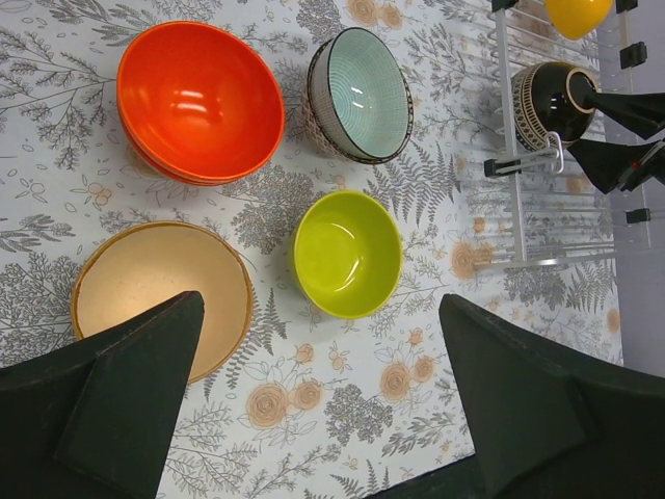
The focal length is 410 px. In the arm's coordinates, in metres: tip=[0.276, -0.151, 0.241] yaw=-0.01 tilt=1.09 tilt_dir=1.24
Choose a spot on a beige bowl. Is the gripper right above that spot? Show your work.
Beige bowl: pixel (156, 260)
Going straight down, the gripper lands at: (184, 303)
Gap right in the picture ≈ -0.026 m
Gap up in the picture ≈ 0.032 m
Picture right, in the arm's axes = (cos(yaw), sin(yaw)) = (cos(-0.01), sin(-0.01)) = (1.000, -0.010)
Picture up, in the arm's axes = (-sin(yaw), cos(yaw)) = (0.010, 1.000)
Move = gap right × picture right + gap up × picture up = -0.026 × (1.000, -0.010) + 0.032 × (0.010, 1.000) = (-0.026, 0.032) m
New position = tip + move = (0.276, -0.151) + (-0.026, 0.032) = (0.250, -0.119) m
Distance to move = √((-0.026)² + 0.032²) = 0.041 m
Lined up (within 0.02 m)? 0.041 ≥ 0.02, so no
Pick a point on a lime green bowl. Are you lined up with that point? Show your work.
Lime green bowl: pixel (347, 248)
Going straight down, the gripper lands at: (184, 303)
Gap right in the picture ≈ 0.152 m
Gap up in the picture ≈ 0.056 m
Picture right, in the arm's axes = (cos(yaw), sin(yaw)) = (cos(-0.01), sin(-0.01)) = (1.000, -0.010)
Picture up, in the arm's axes = (-sin(yaw), cos(yaw)) = (0.010, 1.000)
Move = gap right × picture right + gap up × picture up = 0.152 × (1.000, -0.010) + 0.056 × (0.010, 1.000) = (0.153, 0.054) m
New position = tip + move = (0.276, -0.151) + (0.153, 0.054) = (0.429, -0.097) m
Distance to move = √(0.153² + 0.054²) = 0.162 m
Lined up (within 0.02 m)? 0.162 ≥ 0.02, so no
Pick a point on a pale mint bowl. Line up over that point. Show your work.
Pale mint bowl: pixel (358, 90)
Going straight down, the gripper lands at: (184, 303)
Gap right in the picture ≈ 0.136 m
Gap up in the picture ≈ 0.198 m
Picture right, in the arm's axes = (cos(yaw), sin(yaw)) = (cos(-0.01), sin(-0.01)) = (1.000, -0.010)
Picture up, in the arm's axes = (-sin(yaw), cos(yaw)) = (0.010, 1.000)
Move = gap right × picture right + gap up × picture up = 0.136 × (1.000, -0.010) + 0.198 × (0.010, 1.000) = (0.138, 0.197) m
New position = tip + move = (0.276, -0.151) + (0.138, 0.197) = (0.414, 0.046) m
Distance to move = √(0.138² + 0.197²) = 0.241 m
Already lined up (within 0.02 m)? 0.241 ≥ 0.02, so no
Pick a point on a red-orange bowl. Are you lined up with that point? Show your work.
Red-orange bowl: pixel (202, 104)
Going straight down, the gripper lands at: (184, 303)
Gap right in the picture ≈ -0.007 m (as if seen from straight overhead; perspective puts the point's pixel right of the landing spot)
Gap up in the picture ≈ 0.147 m
Picture right, in the arm's axes = (cos(yaw), sin(yaw)) = (cos(-0.01), sin(-0.01)) = (1.000, -0.010)
Picture up, in the arm's axes = (-sin(yaw), cos(yaw)) = (0.010, 1.000)
Move = gap right × picture right + gap up × picture up = -0.007 × (1.000, -0.010) + 0.147 × (0.010, 1.000) = (-0.006, 0.147) m
New position = tip + move = (0.276, -0.151) + (-0.006, 0.147) = (0.270, -0.004) m
Distance to move = √((-0.006)² + 0.147²) = 0.147 m
Lined up (within 0.02 m)? 0.147 ≥ 0.02, so no
